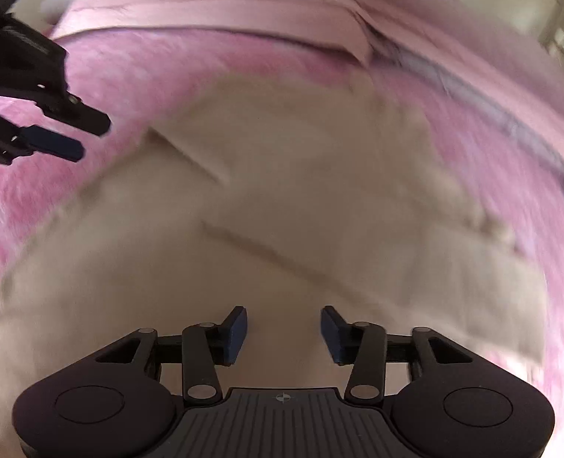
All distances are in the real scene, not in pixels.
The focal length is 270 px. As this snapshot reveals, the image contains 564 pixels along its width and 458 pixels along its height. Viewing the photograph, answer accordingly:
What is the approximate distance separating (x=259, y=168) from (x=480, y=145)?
0.46m

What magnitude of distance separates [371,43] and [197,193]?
495mm

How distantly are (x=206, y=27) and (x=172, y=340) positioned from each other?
1.844ft

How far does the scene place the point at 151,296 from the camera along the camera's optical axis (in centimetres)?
16.2

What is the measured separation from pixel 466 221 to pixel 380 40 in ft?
1.31

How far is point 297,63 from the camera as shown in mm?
418

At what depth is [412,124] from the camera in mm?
387

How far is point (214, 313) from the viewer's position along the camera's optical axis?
16.7 cm

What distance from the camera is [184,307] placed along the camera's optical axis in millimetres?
164

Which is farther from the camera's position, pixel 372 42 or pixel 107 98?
pixel 372 42

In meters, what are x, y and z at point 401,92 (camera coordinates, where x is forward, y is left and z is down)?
(0.447, -0.228, -0.265)

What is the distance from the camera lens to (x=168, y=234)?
0.19 meters

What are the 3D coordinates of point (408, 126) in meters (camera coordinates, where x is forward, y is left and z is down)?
(0.378, -0.196, -0.162)

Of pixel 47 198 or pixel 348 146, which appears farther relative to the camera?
pixel 348 146

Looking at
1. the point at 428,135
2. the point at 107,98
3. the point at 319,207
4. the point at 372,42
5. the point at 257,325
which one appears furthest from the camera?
the point at 372,42

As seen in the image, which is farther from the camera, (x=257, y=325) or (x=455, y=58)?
(x=455, y=58)

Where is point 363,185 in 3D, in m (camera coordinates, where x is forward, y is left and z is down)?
(0.283, -0.087, -0.047)

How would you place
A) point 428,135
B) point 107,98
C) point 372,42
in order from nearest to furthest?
point 107,98 < point 428,135 < point 372,42

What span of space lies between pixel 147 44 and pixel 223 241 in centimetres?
47.5

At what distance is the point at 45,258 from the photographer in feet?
0.51

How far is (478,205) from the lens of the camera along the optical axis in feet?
1.03

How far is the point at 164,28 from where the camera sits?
16.74 inches

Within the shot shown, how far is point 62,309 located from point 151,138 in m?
0.19
